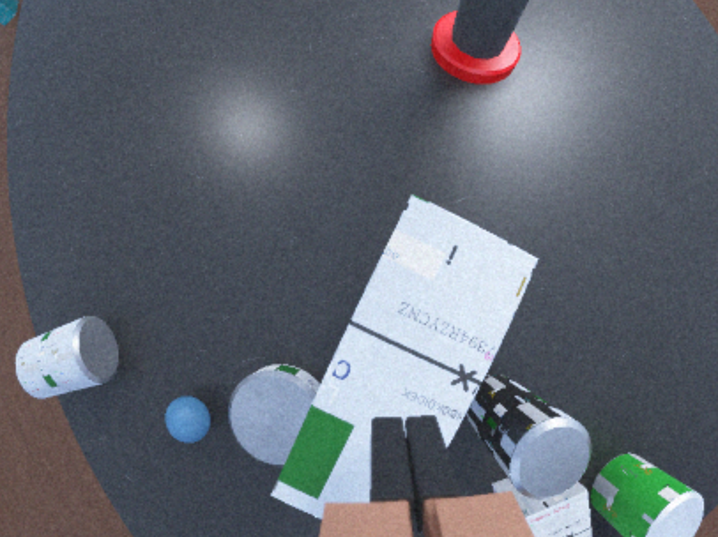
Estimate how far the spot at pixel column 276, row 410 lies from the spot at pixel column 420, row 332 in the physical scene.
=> 7.7 in
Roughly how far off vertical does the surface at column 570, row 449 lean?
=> 90 degrees
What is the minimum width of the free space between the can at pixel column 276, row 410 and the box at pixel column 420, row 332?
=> 0.2 in
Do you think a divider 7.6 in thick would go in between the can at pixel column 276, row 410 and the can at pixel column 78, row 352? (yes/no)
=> no
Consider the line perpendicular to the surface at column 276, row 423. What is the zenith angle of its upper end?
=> 0 degrees
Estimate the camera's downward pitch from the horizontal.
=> 84 degrees
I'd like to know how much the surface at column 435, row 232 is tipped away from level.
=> 0 degrees
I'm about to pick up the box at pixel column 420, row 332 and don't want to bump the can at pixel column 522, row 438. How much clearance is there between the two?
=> 2.2 in
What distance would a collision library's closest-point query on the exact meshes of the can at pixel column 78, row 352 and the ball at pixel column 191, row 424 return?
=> 2.8 in
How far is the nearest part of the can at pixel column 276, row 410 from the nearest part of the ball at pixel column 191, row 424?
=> 1.0 in
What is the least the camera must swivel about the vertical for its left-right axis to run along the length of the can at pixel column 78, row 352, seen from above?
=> 14 degrees
